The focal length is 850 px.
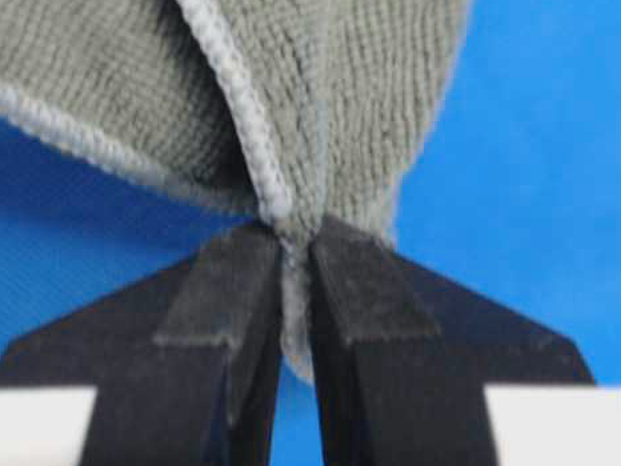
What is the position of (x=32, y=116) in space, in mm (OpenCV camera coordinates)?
(-52, -22, 158)

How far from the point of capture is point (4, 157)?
16.0 cm

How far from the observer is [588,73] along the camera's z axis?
17.8 cm

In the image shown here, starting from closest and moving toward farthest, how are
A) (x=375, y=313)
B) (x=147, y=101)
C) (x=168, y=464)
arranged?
(x=168, y=464)
(x=375, y=313)
(x=147, y=101)

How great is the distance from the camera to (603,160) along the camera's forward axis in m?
0.18

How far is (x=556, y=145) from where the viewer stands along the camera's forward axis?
0.593ft

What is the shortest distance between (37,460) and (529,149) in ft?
0.45

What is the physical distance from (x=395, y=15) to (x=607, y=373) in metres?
0.09

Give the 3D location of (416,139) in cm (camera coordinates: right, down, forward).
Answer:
(2.1, -1.9, 17.2)

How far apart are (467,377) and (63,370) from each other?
0.04 m

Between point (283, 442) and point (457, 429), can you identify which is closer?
point (457, 429)

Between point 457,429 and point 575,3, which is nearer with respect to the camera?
point 457,429

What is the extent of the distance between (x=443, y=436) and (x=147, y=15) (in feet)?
0.39

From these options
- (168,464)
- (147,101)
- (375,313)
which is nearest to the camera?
(168,464)

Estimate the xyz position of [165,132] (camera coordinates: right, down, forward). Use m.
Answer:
(-0.028, -0.020, 0.165)

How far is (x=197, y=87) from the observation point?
0.17 m

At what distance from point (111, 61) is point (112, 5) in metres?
0.01

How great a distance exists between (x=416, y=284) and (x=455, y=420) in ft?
0.11

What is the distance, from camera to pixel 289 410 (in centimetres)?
18.6

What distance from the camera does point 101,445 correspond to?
0.221 ft

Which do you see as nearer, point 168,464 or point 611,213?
point 168,464

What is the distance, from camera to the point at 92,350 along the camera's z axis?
0.08m

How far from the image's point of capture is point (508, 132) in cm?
17.8
